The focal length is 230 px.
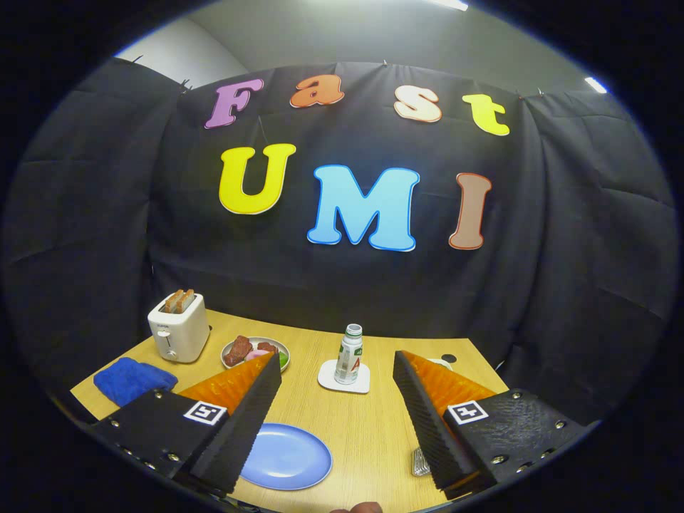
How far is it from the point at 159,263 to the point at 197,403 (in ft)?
3.680

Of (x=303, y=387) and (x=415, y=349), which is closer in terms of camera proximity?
(x=303, y=387)

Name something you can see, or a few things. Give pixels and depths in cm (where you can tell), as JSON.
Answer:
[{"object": "white coaster", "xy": [330, 378], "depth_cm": 54.2}, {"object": "white toaster", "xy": [179, 327], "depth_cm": 46.4}, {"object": "blue plate", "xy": [286, 457]}, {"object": "folded blue cloth", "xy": [133, 379]}, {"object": "wooden table", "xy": [371, 427], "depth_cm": 36.6}]

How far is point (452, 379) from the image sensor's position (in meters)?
0.094

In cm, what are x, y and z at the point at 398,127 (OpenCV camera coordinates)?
(18.9, -49.9, 66.0)

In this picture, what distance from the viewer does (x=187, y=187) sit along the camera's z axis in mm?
775

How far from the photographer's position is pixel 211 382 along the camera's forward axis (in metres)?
0.088

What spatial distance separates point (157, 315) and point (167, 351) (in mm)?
122

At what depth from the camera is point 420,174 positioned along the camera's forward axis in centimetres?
67.6

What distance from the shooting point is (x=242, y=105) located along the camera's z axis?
27.77 inches

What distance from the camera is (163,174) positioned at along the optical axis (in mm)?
778

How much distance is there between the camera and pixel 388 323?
778 mm

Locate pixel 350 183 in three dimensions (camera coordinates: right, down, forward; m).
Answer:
(0.028, -0.263, 0.700)

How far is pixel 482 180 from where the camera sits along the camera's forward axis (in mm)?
650

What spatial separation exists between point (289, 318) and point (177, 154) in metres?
0.961

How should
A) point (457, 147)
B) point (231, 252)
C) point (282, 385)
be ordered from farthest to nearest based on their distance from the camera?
1. point (231, 252)
2. point (457, 147)
3. point (282, 385)

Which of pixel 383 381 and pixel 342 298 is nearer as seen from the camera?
pixel 383 381

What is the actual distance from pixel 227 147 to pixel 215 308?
29.63 inches
